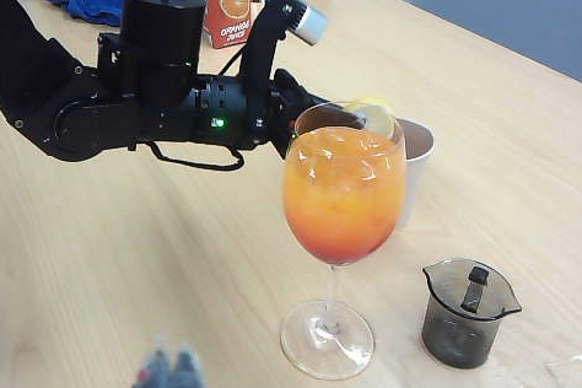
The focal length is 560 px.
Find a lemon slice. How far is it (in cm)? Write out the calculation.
Pixel: (375, 112)
Endpoints: (359, 99), (393, 131)
Size in the image = sqrt((393 - 359)^2 + (131 - 99)^2) = 47 px
Real size: about 2.9 cm
Depth = focal length * real size / size in the image = 560 * 2.9 / 47 = 34.6 cm
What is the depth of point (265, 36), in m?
0.417
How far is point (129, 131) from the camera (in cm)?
39.8
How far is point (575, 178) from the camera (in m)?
0.604
